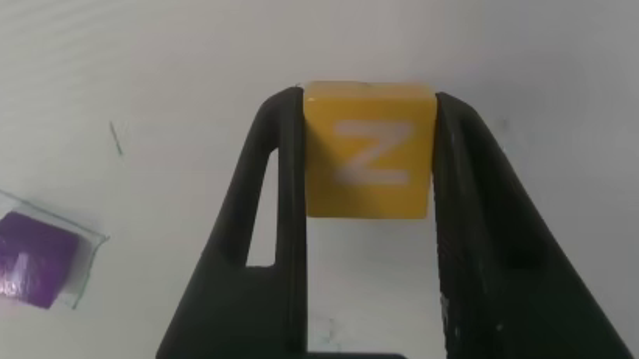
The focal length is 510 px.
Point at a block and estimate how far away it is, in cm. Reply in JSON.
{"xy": [30, 249], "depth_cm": 19.5}
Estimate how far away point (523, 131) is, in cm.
19.6
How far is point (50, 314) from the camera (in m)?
0.22
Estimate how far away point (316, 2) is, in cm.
17.6
